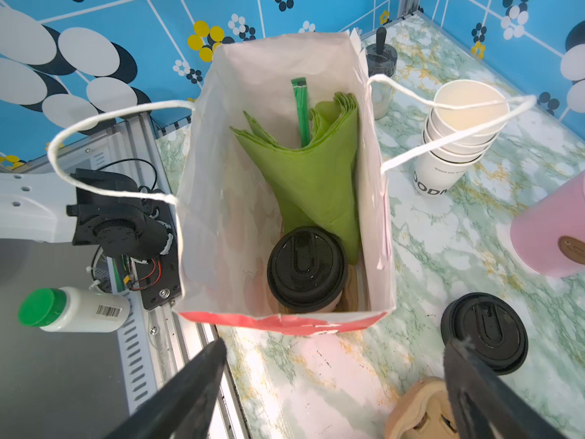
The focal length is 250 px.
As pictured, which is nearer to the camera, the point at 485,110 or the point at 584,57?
the point at 485,110

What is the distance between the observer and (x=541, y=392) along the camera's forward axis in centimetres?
26.8

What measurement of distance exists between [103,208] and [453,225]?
0.489 meters

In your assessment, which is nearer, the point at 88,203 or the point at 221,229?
the point at 221,229

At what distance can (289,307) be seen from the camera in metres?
0.260

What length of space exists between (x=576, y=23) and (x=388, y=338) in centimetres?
58.9

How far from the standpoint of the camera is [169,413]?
7.6 cm

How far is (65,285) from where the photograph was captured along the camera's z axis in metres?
0.478

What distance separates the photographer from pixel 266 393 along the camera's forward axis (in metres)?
0.346

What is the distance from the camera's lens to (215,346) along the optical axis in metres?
0.102

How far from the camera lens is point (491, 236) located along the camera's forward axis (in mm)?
348

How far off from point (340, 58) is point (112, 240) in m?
0.348

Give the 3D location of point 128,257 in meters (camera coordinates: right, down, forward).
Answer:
(-0.269, 0.059, 0.467)

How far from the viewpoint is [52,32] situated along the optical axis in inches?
18.27

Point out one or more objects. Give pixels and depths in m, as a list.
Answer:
- green napkins (315,178): 0.211 m
- paper bag (220,228): 0.217 m

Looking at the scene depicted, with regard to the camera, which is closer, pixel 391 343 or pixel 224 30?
pixel 391 343

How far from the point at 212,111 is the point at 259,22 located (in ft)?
1.525

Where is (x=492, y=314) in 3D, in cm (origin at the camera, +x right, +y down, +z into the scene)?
(24.7, 11.0, 26.9)
